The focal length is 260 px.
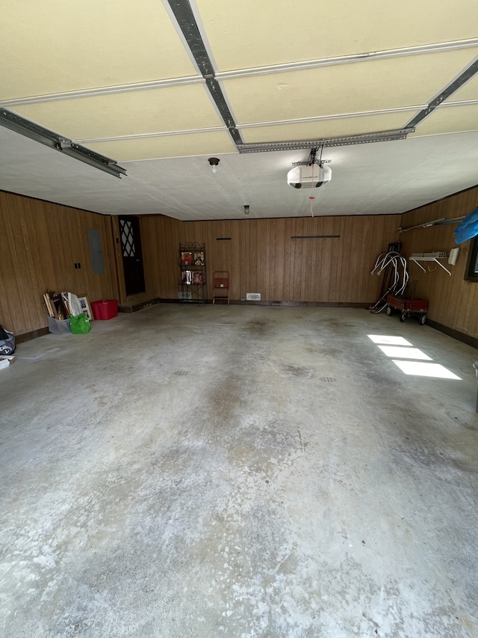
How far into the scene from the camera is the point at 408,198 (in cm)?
468

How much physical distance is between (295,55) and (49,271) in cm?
517

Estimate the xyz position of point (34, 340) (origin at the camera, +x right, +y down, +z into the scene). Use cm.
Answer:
(-351, 37, 441)

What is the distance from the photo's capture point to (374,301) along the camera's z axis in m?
6.84

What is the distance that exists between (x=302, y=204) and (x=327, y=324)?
246 centimetres

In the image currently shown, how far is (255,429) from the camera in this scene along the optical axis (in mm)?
2092

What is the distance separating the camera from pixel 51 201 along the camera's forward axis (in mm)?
4668

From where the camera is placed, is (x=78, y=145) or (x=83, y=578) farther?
(x=78, y=145)

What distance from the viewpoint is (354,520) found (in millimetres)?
1369

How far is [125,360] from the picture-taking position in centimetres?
350

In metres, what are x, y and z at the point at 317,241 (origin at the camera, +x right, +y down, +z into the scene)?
(2.08, -2.03, 6.77)

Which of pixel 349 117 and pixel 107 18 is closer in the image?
pixel 107 18

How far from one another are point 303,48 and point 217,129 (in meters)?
0.95

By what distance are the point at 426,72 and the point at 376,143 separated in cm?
97

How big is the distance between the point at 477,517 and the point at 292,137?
9.36 feet

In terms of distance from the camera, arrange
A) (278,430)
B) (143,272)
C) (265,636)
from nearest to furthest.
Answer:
(265,636), (278,430), (143,272)

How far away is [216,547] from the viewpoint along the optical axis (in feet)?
4.09

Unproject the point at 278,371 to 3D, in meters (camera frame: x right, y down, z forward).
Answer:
(0.49, 0.64, 3.12)

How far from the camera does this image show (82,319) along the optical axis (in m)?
4.74

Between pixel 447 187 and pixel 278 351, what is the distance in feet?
11.8

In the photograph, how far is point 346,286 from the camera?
6.91m

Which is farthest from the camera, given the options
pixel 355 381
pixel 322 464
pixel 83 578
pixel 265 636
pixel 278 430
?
pixel 355 381

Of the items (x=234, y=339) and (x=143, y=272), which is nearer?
(x=234, y=339)
